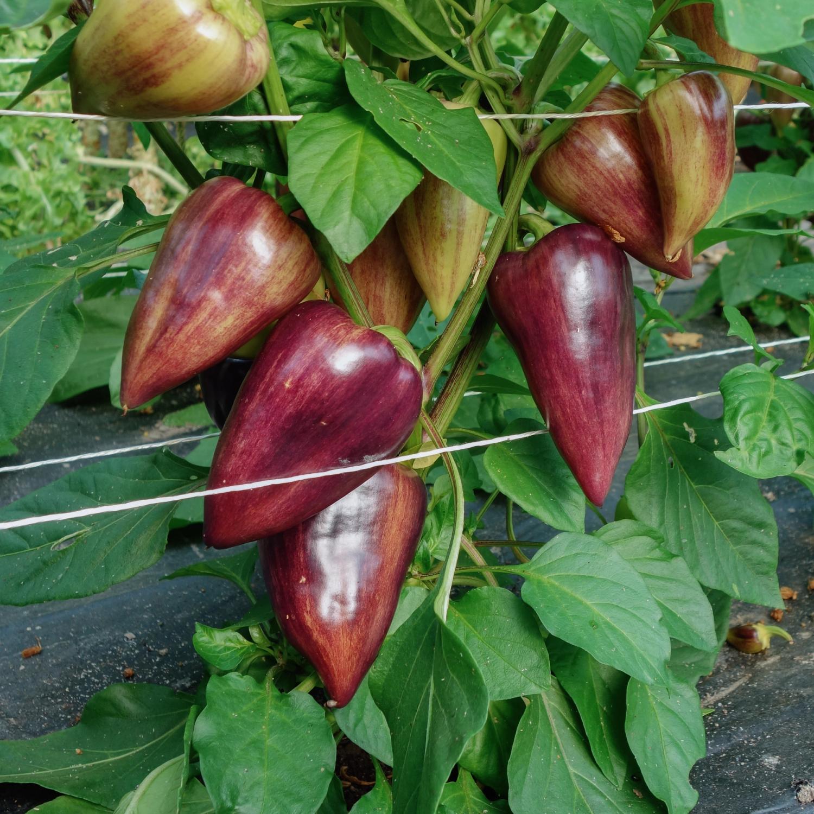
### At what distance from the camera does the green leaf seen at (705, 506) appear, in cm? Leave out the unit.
66.7

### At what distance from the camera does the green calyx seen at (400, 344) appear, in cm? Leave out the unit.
53.3

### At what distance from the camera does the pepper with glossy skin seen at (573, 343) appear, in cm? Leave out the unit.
55.4

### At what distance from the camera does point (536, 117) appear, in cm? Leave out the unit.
56.9

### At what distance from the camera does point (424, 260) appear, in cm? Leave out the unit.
55.8

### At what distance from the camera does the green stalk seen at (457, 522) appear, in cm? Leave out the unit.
55.4

